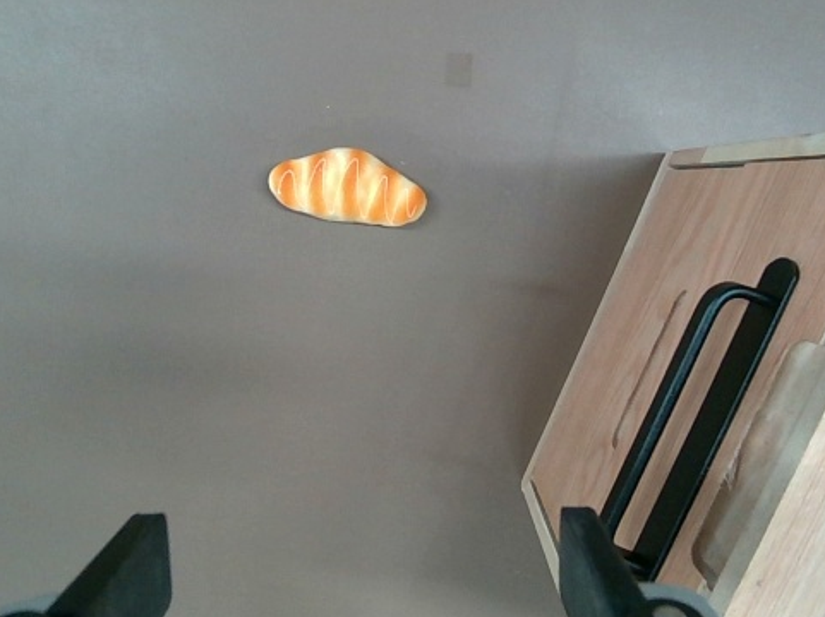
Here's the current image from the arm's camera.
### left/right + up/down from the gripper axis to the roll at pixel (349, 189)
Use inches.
left by 1.4in, then up by 2.3in

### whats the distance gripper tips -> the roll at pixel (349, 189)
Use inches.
16.5in

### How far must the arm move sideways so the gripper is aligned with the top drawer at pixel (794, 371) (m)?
right by 0.197m

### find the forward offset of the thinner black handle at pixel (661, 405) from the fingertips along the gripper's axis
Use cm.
20.1cm

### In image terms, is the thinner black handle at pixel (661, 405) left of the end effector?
no

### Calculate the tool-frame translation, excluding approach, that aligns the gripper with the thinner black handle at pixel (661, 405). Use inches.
right by 6.1in, then down by 2.1in

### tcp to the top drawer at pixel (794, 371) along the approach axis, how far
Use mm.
150mm

